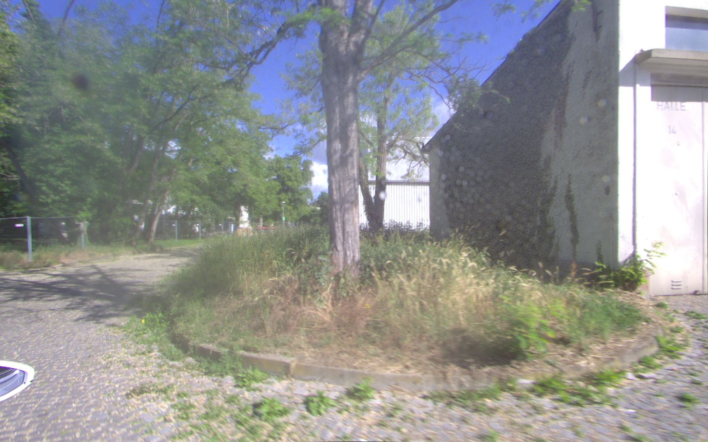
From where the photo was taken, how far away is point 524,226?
8.71m

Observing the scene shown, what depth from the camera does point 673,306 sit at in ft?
18.6

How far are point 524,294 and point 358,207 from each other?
2.67m

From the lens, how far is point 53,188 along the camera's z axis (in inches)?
682

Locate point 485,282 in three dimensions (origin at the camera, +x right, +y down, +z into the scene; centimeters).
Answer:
(187, 76, 516)

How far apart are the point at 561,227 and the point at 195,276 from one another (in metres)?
7.93

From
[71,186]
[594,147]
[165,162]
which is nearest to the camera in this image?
[594,147]

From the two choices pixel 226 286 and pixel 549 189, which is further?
pixel 549 189

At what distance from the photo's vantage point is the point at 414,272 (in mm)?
5153

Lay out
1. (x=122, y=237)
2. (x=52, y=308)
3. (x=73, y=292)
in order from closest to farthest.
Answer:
(x=52, y=308)
(x=73, y=292)
(x=122, y=237)

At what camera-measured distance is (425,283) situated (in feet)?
16.3

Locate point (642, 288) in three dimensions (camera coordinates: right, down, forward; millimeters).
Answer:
(4776, 963, 5999)

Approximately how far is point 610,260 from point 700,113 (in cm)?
296

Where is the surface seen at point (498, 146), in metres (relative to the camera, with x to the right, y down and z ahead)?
(3.94, -2.15, 9.89)

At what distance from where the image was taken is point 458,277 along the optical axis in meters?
4.56

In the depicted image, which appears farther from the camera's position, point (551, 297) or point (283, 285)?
point (551, 297)

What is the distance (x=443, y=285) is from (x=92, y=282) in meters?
10.3

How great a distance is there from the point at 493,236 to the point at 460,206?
196 cm

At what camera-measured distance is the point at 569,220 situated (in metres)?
7.22

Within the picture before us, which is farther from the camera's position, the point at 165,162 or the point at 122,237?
the point at 165,162

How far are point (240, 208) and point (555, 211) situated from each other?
51248 mm

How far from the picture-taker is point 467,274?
4904 millimetres

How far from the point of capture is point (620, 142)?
6.03 m
